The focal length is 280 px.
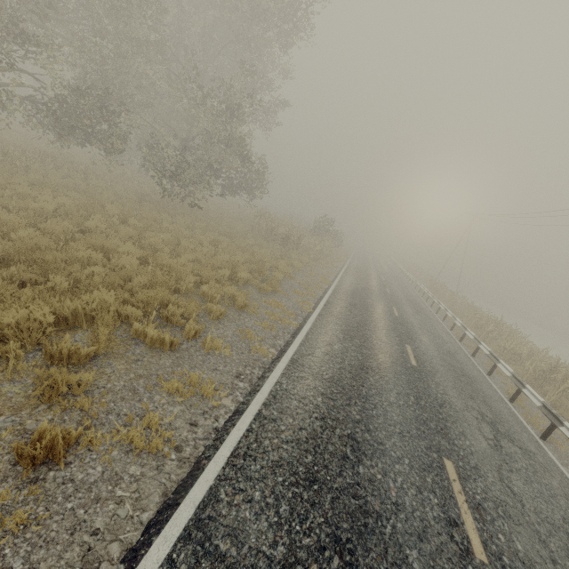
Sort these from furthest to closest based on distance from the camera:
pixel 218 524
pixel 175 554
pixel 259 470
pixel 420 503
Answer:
pixel 420 503
pixel 259 470
pixel 218 524
pixel 175 554

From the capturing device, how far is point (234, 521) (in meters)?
3.12

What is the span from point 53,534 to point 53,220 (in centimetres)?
901

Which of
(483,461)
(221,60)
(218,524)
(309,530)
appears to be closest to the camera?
(218,524)

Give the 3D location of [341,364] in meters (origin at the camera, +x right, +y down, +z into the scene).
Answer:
(1.51, 2.09, 7.48)

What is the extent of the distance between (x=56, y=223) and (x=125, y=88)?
1176 centimetres

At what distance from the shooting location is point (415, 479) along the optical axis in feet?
15.2

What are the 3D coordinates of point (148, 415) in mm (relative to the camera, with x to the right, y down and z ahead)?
(-1879, 1806, 3918)

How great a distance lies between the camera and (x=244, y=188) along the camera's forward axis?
73.4 ft

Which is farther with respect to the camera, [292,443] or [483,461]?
[483,461]

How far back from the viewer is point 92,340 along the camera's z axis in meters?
5.08

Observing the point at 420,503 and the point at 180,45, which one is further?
the point at 180,45

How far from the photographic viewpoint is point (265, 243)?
1850 cm

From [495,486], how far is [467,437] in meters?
1.24

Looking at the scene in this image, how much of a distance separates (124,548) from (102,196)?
14078 mm

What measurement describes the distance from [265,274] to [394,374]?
665 centimetres

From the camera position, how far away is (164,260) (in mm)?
9641

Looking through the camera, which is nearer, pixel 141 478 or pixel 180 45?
pixel 141 478

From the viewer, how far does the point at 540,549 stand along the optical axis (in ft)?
14.2

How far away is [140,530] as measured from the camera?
287cm

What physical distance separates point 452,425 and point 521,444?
7.72ft

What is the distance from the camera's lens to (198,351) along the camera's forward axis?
19.6ft

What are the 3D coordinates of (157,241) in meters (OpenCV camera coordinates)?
(-4.52, -1.54, 10.15)
